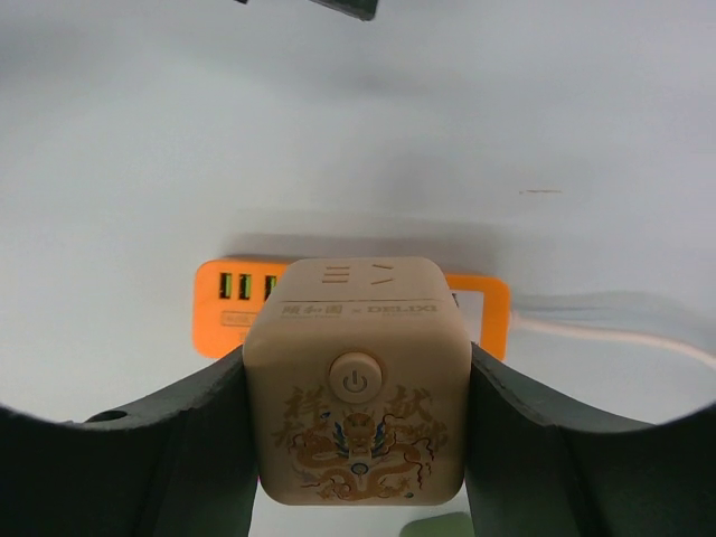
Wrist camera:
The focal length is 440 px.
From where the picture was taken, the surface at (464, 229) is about 0.250m away.
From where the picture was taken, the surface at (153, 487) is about 0.066m away.
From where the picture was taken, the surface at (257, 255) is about 0.247m away.
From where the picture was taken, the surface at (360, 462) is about 0.108m away.
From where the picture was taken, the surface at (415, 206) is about 0.247m away.
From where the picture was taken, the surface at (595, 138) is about 0.247m away.
